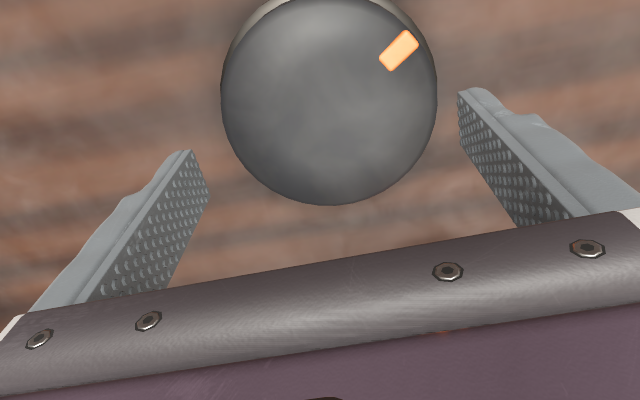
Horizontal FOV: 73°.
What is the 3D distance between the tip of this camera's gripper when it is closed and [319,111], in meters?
0.033

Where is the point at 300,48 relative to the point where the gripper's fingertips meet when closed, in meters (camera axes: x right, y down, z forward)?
(-0.011, -0.046, 0.013)

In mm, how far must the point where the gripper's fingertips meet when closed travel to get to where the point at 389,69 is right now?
51

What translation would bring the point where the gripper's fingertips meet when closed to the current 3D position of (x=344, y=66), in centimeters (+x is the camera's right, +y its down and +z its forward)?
(0.9, -3.9, 1.5)

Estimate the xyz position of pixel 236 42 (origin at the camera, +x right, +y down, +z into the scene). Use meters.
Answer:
(-0.042, -0.079, 0.217)

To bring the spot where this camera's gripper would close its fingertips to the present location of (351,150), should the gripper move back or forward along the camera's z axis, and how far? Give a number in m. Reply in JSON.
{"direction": "forward", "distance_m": 0.036}

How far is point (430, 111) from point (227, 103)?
0.099 metres

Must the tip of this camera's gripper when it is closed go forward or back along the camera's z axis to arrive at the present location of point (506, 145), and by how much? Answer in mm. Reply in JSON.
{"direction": "back", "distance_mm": 60}

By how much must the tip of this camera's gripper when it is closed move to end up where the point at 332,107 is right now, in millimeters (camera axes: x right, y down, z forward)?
(4, -22, 25)

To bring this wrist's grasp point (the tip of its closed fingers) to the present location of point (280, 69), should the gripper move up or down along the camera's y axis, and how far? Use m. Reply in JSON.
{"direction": "up", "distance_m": 0.038}

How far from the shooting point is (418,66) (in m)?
0.202

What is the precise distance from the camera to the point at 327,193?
0.773ft

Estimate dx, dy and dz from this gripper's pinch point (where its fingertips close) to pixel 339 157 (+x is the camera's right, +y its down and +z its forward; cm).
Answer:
(0.8, 0.1, 3.8)

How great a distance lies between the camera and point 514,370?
50 mm

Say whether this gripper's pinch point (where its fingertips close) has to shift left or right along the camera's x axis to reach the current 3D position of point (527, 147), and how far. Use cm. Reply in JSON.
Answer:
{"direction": "right", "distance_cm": 5.4}

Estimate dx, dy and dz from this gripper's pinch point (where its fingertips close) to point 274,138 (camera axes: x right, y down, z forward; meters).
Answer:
(-0.025, -0.008, 0.034)

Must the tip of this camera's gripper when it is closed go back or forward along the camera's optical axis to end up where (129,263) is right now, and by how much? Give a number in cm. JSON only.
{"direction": "back", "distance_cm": 6.1}

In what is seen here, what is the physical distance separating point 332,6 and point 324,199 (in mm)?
97

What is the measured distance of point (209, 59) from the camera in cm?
23.3

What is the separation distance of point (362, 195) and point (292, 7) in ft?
0.329
